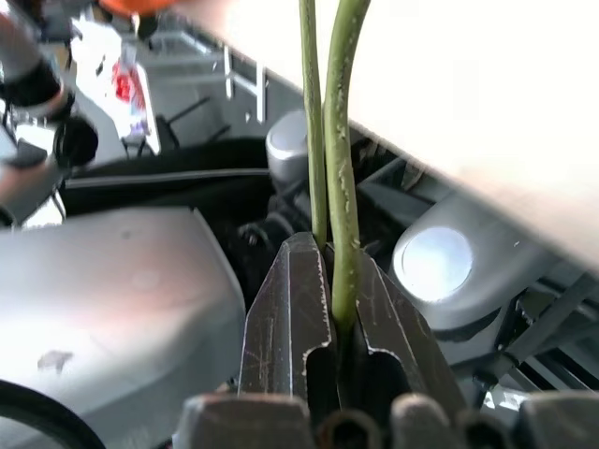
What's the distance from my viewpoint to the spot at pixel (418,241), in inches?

Approx. 11.8in.

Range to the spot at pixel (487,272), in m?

Approx. 0.264m.

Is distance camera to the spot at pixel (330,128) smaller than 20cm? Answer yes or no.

Yes.

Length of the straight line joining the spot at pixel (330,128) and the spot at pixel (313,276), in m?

Approx. 0.027m.

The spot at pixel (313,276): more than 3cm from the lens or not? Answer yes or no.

Yes.

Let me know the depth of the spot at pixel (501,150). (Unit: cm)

Approx. 14.5cm.

